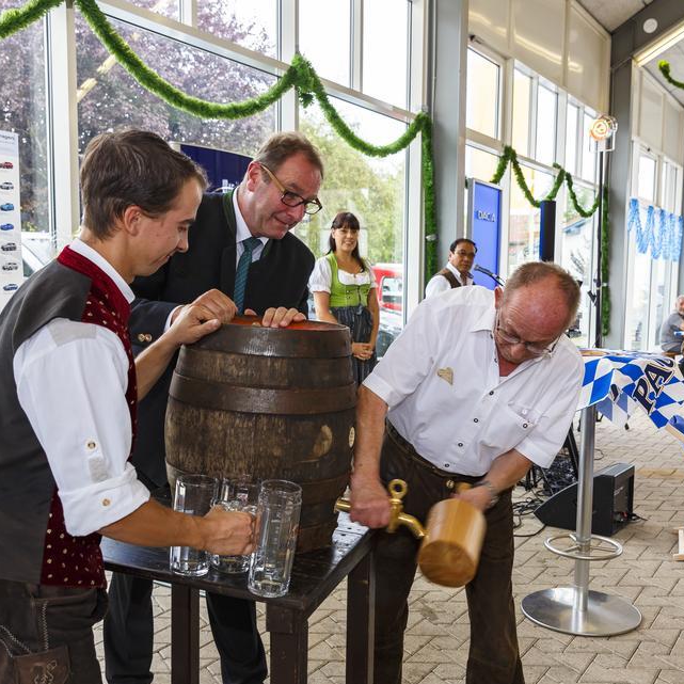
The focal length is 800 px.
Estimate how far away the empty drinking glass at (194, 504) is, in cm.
149.8
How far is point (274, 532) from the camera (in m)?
1.417
